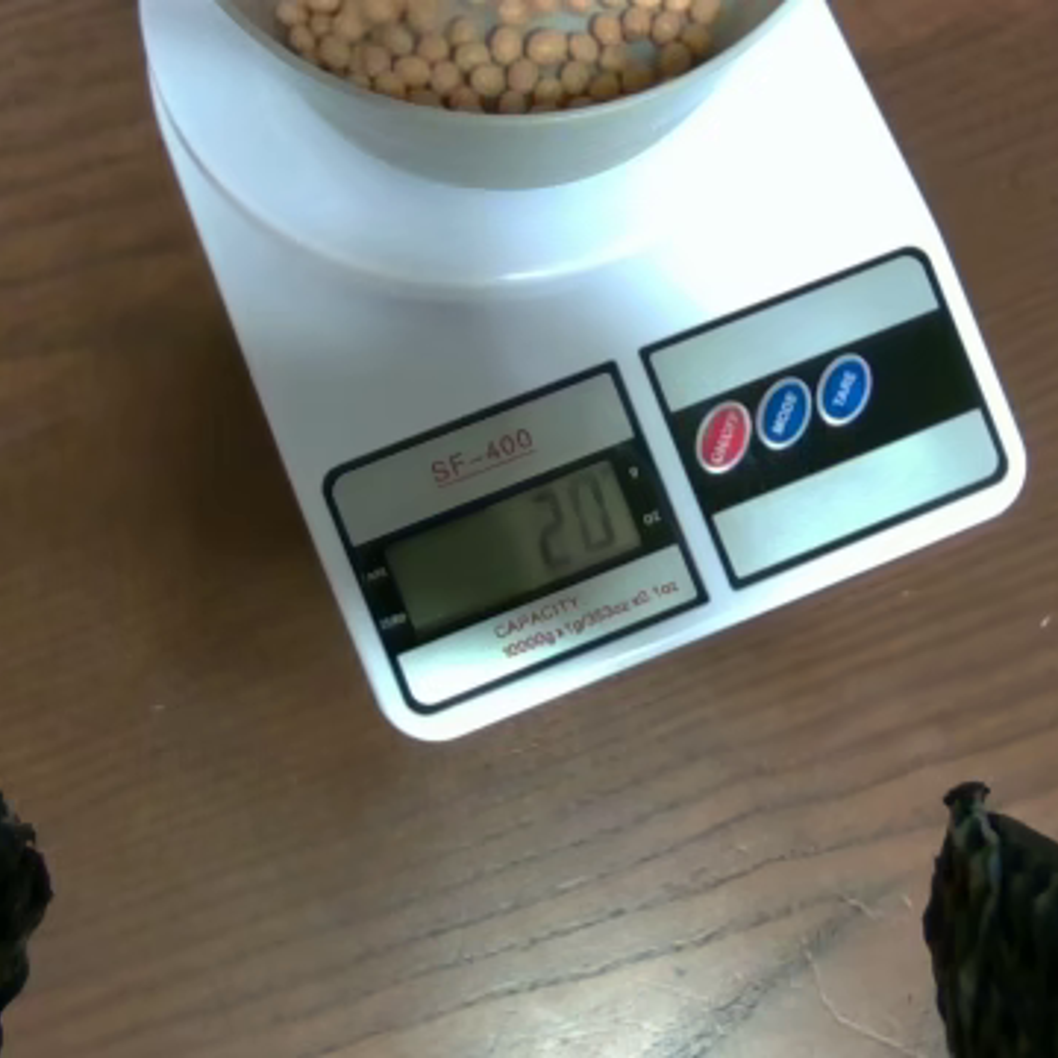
Q: In the robot's view, is the display narrower than 4.5 cm? Return a boolean.
A: true
Q: In camera-relative terms, what left/right, up/down and forward/back movement carries the scale at x=633, y=395 to the position of the display at x=553, y=530?
A: left by 1.7 cm; down by 2.9 cm; back by 0.2 cm
